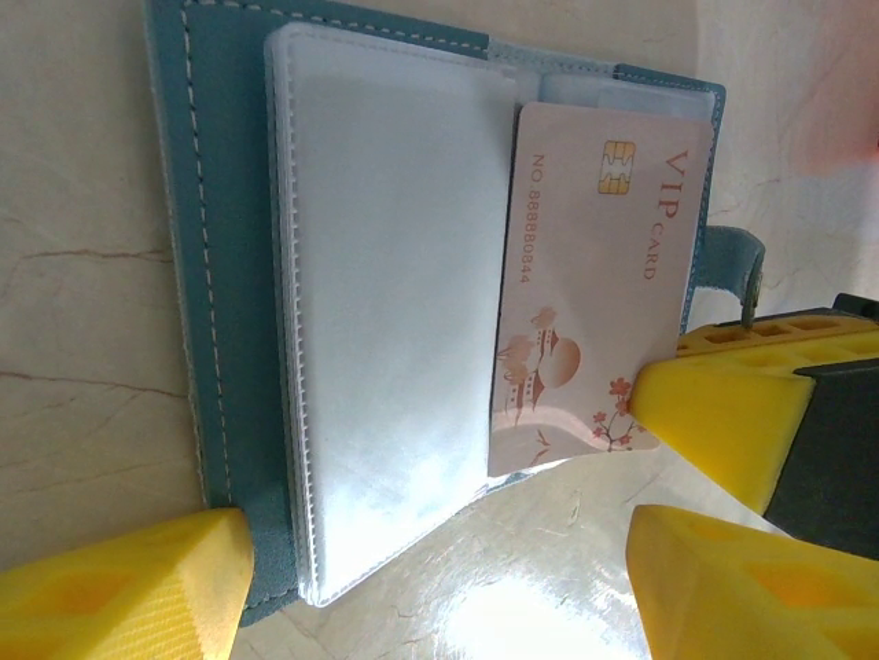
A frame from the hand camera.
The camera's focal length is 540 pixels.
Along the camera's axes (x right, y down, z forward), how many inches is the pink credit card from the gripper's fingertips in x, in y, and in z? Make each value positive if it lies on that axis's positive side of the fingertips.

(1.4, -1.9, 1.2)

